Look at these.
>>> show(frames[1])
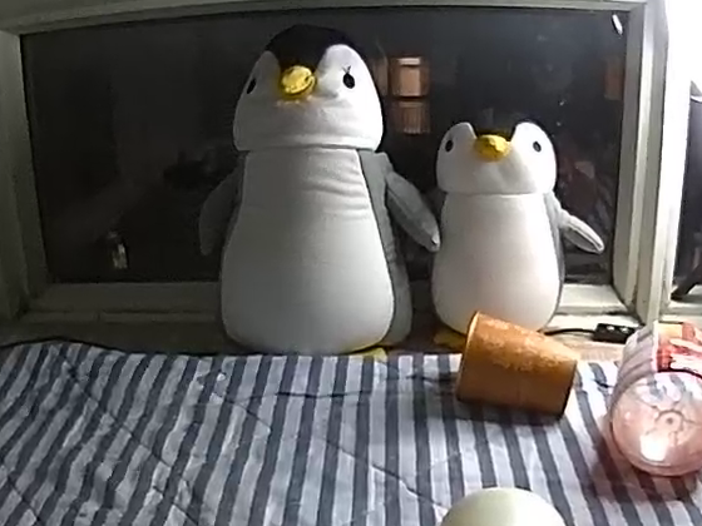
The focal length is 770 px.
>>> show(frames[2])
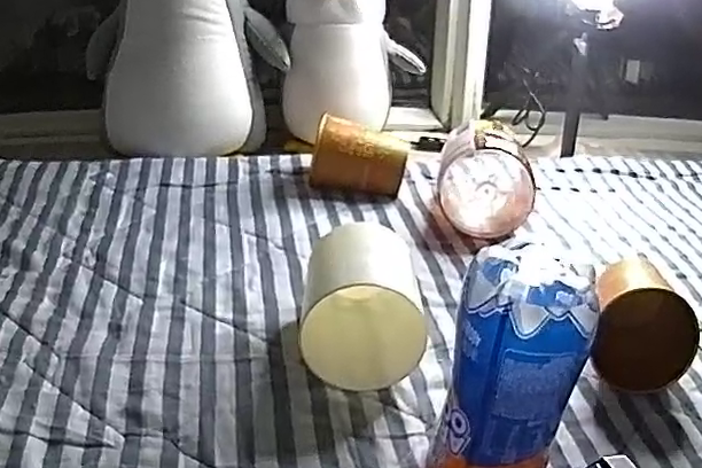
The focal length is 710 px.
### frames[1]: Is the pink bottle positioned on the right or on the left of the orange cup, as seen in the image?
right

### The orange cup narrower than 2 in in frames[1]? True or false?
false

